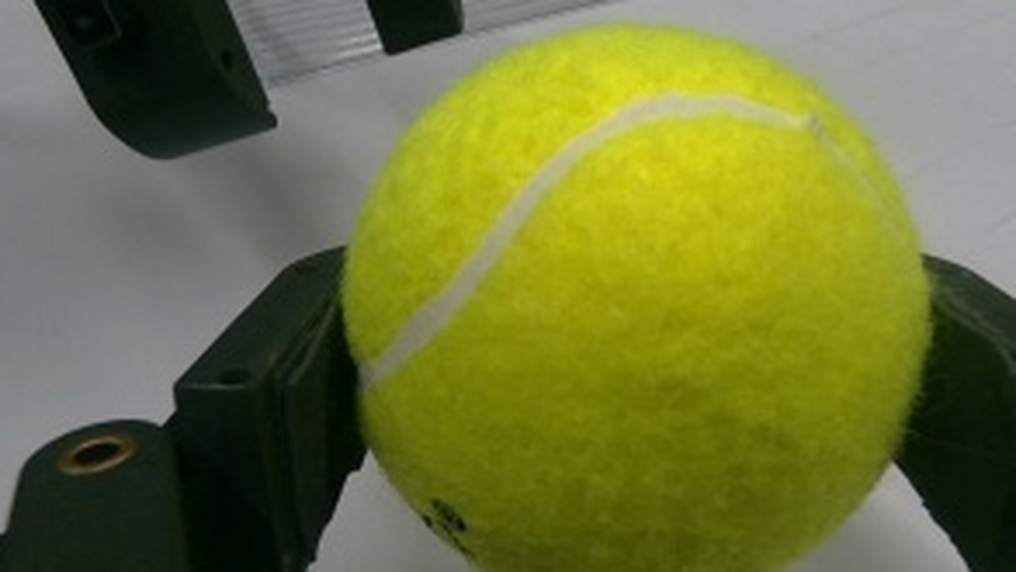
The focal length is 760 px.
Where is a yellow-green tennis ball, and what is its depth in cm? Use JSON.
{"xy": [636, 313], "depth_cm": 5.1}
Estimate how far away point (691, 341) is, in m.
0.051
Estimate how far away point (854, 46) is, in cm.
31.9
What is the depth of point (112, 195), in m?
0.216
